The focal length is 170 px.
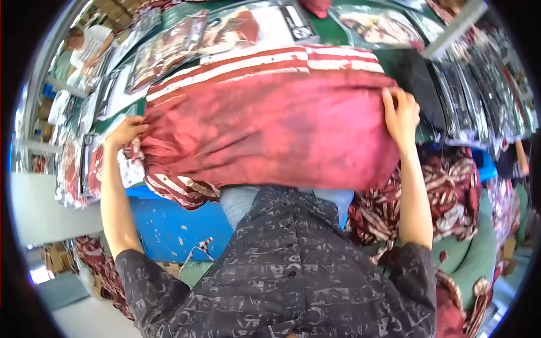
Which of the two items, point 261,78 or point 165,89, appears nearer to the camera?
point 261,78

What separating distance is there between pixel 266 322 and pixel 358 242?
1225 mm

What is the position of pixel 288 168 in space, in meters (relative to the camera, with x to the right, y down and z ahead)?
(0.021, -0.009, 0.363)

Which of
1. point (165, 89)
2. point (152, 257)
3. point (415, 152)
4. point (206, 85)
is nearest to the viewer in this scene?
point (415, 152)

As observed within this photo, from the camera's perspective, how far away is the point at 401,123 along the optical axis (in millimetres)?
282

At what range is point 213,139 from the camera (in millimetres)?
329

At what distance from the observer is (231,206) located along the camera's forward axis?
1.936 feet

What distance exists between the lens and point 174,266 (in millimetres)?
1067

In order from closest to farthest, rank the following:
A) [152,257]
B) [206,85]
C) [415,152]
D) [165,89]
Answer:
1. [415,152]
2. [206,85]
3. [165,89]
4. [152,257]

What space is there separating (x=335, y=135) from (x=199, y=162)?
29.3cm

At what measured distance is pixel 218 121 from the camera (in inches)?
13.24

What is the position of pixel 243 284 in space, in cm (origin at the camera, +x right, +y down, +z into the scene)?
(-5.0, 16.1, 21.0)

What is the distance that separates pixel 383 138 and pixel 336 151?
12.9 centimetres

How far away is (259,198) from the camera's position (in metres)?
0.58

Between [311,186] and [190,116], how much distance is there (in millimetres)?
324

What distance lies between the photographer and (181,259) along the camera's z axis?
121.7 cm

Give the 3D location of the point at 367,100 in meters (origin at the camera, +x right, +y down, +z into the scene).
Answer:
(0.196, -0.156, 0.319)

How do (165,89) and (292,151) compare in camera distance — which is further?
(165,89)

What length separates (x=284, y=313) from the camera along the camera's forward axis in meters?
0.15

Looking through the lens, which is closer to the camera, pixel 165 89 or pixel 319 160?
pixel 319 160

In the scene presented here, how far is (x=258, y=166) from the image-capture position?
36.9 centimetres

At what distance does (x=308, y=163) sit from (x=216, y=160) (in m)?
0.19

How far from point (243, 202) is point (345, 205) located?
350 millimetres
